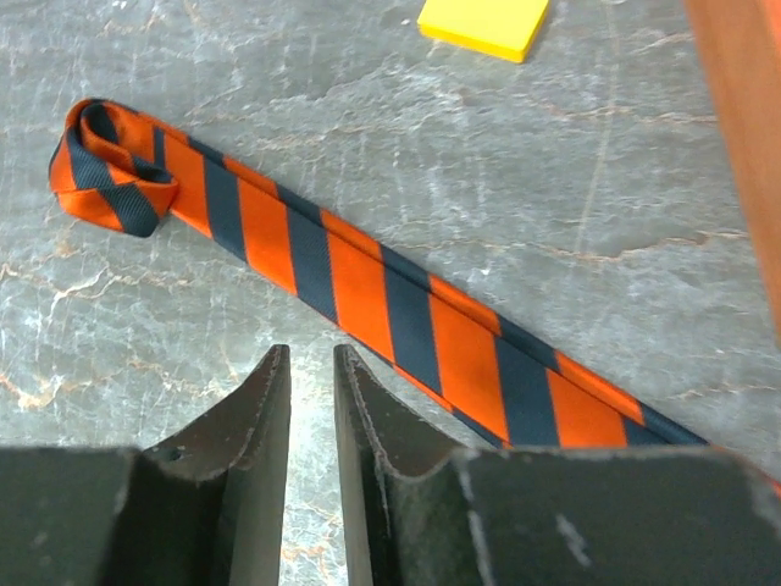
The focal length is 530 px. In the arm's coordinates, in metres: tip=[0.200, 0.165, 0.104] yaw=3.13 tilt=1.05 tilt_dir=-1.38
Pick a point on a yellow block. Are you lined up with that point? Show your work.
Yellow block: pixel (486, 25)
Spot straight below the gripper: (383, 358)
Gap right in the picture: about 0.051 m
Gap up in the picture: about 0.145 m
Picture right, in the arm's axes = (cos(yaw), sin(yaw)) = (cos(3.13), sin(3.13)) = (-1.000, 0.012)
Picture up, in the arm's axes = (-sin(yaw), cos(yaw)) = (-0.012, -1.000)
Move = gap right * picture right + gap up * picture up = 0.051 * (-1.000, 0.012) + 0.145 * (-0.012, -1.000) = (-0.053, -0.144) m
New position = tip + move = (0.200, 0.165) + (-0.053, -0.144) = (0.147, 0.021) m
Distance to move = sqrt((-0.053)^2 + (-0.144)^2) = 0.153 m
Lined up (within 0.02 m)? 0.153 >= 0.02, so no
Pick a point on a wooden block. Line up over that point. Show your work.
Wooden block: pixel (766, 39)
Spot straight below the gripper: (383, 358)
Gap right in the picture: about 0.136 m
Gap up in the picture: about 0.101 m
Picture right, in the arm's axes = (cos(yaw), sin(yaw)) = (cos(3.13), sin(3.13)) = (-1.000, 0.012)
Picture up, in the arm's axes = (-sin(yaw), cos(yaw)) = (-0.012, -1.000)
Move = gap right * picture right + gap up * picture up = 0.136 * (-1.000, 0.012) + 0.101 * (-0.012, -1.000) = (-0.137, -0.099) m
New position = tip + move = (0.200, 0.165) + (-0.137, -0.099) = (0.063, 0.066) m
Distance to move = sqrt((-0.137)^2 + (-0.099)^2) = 0.169 m
Lined up already (within 0.02 m)? 0.169 >= 0.02, so no
